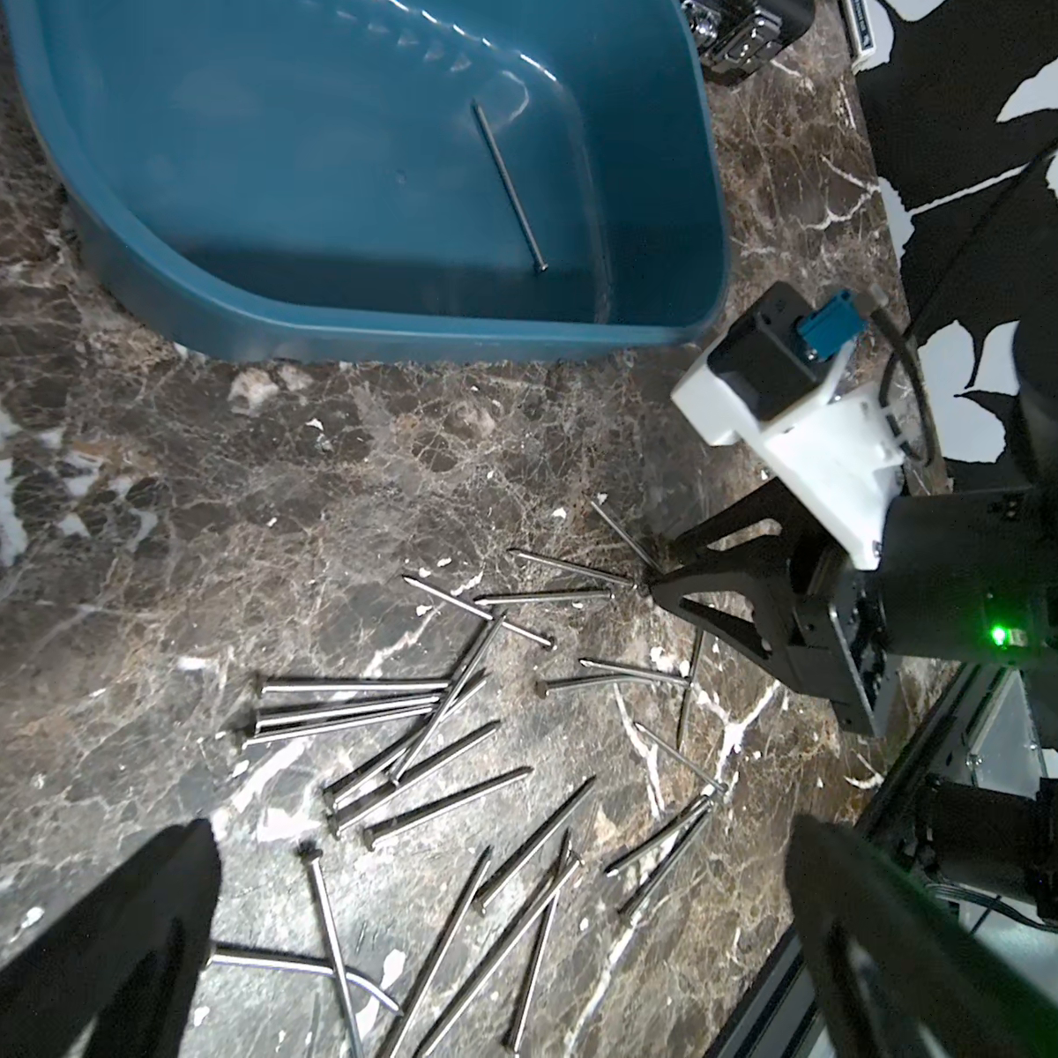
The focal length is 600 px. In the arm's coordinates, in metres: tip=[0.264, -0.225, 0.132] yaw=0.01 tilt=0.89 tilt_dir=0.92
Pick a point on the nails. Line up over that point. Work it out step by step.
Nails: at (394, 748)
Going straight down, the gripper lands at: (282, 746)
Gap right in the image ≈ 0.038 m
Gap up in the image ≈ -0.004 m
Image right, in the arm's axes = (cos(yaw), sin(yaw)) = (cos(0.01), sin(0.01)) = (1.000, 0.010)
Image up, in the arm's axes = (-sin(yaw), cos(yaw)) = (-0.010, 1.000)
Move = gap right × image right + gap up × image up = 0.038 × (1.000, 0.010) + (-0.004) × (-0.010, 1.000) = (0.038, -0.004) m
Goal = tip + move = (0.264, -0.225) + (0.038, -0.004) = (0.302, -0.229) m
Distance to move = √(0.038² + (-0.004)²) = 0.038 m
Lined up before the move (within 0.02 m)? 0.038 ≥ 0.02, so no
